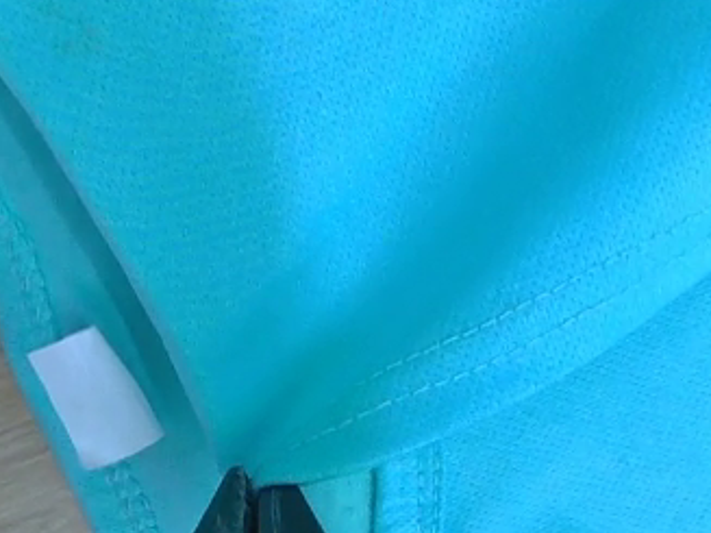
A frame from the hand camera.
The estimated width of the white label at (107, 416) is 16 millimeters.
